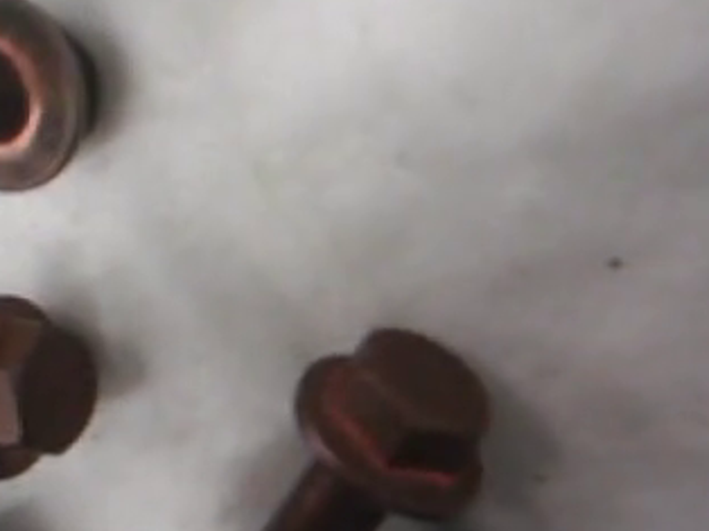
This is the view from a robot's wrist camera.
Length of the straight line joining the surface at 305,66 and the surface at 448,57?
1.4 centimetres
the surface at 235,143 further than 20 centimetres from cam
(a) Yes (b) No
b
The surface at 235,143 is how far from the surface at 554,398?
(a) 2.8 centimetres (b) 4.1 centimetres
b
Would the surface at 554,398 be more than 6 centimetres from the camera in this shot?
(a) Yes (b) No
a
Say the depth of the surface at 324,168.
(a) 11.1 centimetres (b) 5.5 centimetres (c) 22.6 centimetres (d) 45.9 centimetres
a
how far apart the surface at 154,306 and the surface at 324,168
(a) 4.0 centimetres (b) 6.2 centimetres (c) 9.5 centimetres (d) 2.6 centimetres
d
